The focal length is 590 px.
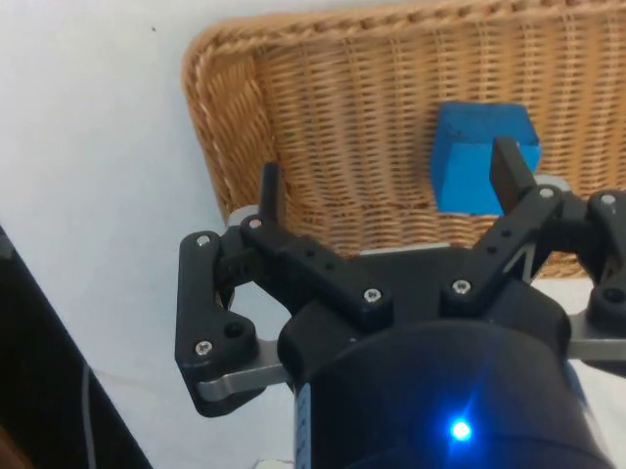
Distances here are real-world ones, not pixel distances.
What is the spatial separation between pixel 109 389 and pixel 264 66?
408 millimetres

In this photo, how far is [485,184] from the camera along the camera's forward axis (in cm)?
34.9

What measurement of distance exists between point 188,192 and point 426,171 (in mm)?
179

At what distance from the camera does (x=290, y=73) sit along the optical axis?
0.368 metres

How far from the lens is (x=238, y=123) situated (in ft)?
1.195

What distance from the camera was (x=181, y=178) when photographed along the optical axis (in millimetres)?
444

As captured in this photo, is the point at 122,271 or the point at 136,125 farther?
the point at 122,271

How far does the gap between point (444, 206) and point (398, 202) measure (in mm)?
64

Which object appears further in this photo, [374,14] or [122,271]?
[122,271]

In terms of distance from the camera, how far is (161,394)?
0.622m

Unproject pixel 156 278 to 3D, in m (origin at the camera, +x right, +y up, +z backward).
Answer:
(-0.137, -0.029, -0.514)

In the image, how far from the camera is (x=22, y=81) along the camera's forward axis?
40.3 cm

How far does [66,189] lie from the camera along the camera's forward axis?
0.459 meters

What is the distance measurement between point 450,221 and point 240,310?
0.210m

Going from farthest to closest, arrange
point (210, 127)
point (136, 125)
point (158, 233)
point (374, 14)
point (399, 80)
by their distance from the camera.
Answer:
point (158, 233) → point (136, 125) → point (399, 80) → point (210, 127) → point (374, 14)

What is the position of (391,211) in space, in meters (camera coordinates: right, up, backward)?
(0.055, 0.024, -0.428)

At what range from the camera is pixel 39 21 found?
375 millimetres

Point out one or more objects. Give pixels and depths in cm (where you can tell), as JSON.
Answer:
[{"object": "blue cube", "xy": [484, 169]}, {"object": "wicker basket", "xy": [324, 117], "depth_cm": 38.5}]
